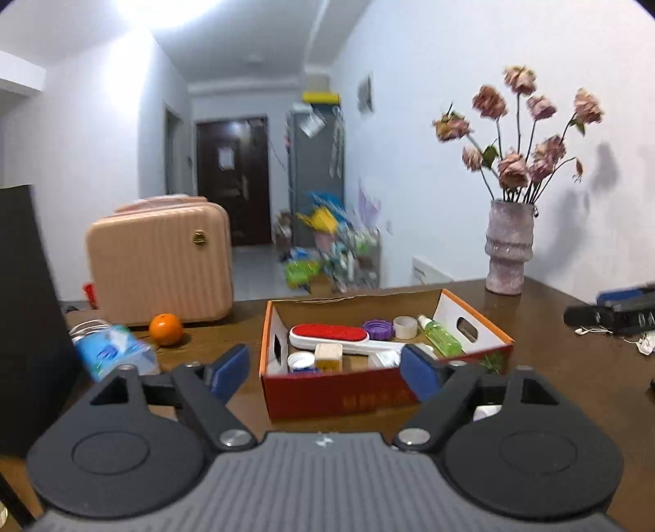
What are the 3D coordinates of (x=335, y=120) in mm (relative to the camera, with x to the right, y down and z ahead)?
(103, -1609, 2953)

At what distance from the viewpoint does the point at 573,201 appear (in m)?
0.631

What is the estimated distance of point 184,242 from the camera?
1.717 ft

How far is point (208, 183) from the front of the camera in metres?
4.470

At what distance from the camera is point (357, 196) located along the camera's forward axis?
107.71 inches

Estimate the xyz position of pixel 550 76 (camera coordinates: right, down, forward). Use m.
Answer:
(0.671, -0.587, 0.582)

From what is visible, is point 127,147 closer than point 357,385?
No

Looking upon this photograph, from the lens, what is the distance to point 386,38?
1651 mm

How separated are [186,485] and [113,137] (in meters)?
3.079

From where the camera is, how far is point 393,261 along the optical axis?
2051 mm

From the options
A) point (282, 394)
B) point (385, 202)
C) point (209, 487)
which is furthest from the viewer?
point (385, 202)

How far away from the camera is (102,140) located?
6.773 ft

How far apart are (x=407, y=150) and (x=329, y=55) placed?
2.221 m

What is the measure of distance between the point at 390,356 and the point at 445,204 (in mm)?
1169

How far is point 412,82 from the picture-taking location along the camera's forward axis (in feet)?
4.776

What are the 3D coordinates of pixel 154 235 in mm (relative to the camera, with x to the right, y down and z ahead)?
(-320, -69, 504)

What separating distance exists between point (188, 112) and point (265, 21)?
219.5 centimetres

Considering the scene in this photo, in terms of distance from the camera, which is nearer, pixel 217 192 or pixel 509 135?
pixel 509 135

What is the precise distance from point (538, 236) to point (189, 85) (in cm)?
481.4

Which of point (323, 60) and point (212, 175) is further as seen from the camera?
point (212, 175)

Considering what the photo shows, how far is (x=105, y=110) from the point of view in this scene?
1.986 meters

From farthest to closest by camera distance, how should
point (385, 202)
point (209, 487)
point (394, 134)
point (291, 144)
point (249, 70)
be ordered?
point (249, 70)
point (291, 144)
point (385, 202)
point (394, 134)
point (209, 487)

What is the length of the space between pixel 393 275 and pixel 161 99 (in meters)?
3.057
